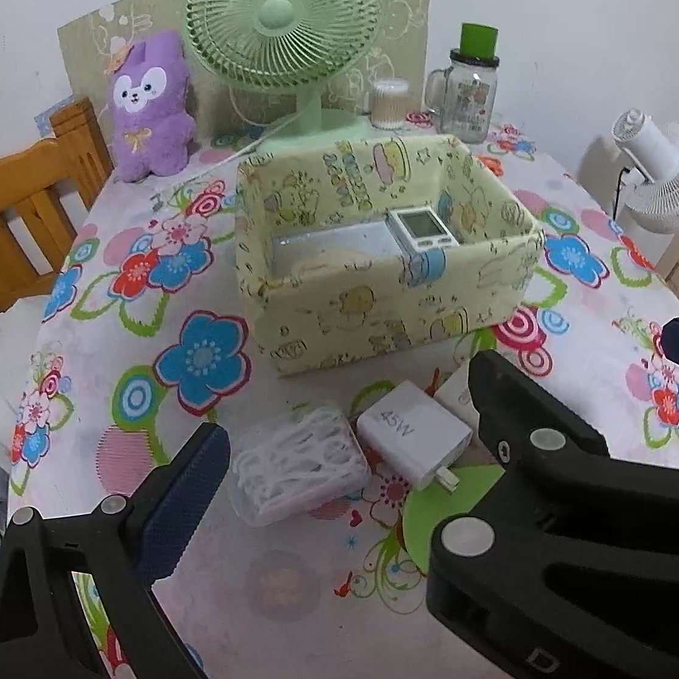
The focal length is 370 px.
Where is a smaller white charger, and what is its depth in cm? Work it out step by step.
Position in the image: (420, 437)
Edges: (392, 468), (447, 410)
Size in pixels = sqrt((447 - 392)^2 + (468 - 410)^2) = 80 px
Physical size ≈ 4.8 cm
Distance = focal length * physical size / size in pixels = 370 * 4.8 / 80 = 22.2 cm
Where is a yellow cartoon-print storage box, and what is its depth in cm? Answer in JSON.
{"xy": [335, 314], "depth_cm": 21.4}
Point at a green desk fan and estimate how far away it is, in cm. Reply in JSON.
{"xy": [284, 7], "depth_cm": 24.8}
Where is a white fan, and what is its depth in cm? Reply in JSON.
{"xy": [678, 163], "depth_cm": 54.1}
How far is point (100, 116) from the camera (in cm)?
41.4
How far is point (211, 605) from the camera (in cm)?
16.1
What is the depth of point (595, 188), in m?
0.84
